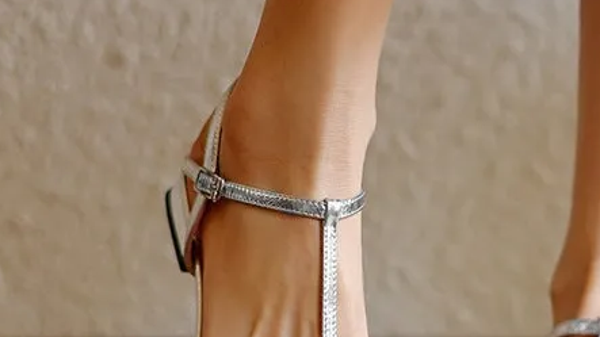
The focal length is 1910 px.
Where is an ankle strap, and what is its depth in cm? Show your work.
Position in the image: (266, 196)
Edges: (183, 175), (358, 213)
Size in pixels = √((358 − 183)² + (213 − 175)²) = 179 px
True size ≈ 7.8 cm
Depth = focal length × true size ÷ size in pixels = 1910 × 7.8 ÷ 179 = 83.2 cm
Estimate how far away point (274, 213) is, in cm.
83.5
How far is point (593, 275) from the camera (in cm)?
91.1
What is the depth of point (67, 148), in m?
1.209
